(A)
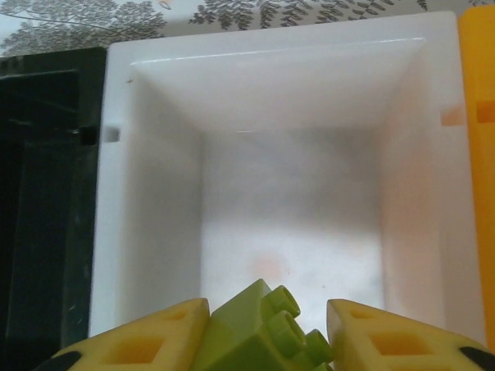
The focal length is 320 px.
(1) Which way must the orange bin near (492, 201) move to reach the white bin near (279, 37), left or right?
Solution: left
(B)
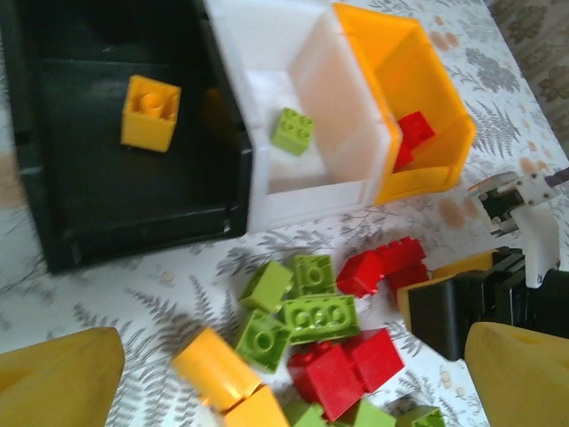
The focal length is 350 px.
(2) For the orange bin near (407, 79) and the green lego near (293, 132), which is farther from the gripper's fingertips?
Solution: orange bin
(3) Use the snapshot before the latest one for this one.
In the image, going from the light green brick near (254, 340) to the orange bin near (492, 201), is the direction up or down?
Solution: up
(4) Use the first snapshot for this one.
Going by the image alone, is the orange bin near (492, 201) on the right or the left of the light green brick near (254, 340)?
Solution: right
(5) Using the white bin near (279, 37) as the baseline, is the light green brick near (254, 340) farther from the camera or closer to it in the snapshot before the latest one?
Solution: closer
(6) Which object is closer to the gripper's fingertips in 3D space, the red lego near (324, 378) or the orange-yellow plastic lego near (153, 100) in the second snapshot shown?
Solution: red lego
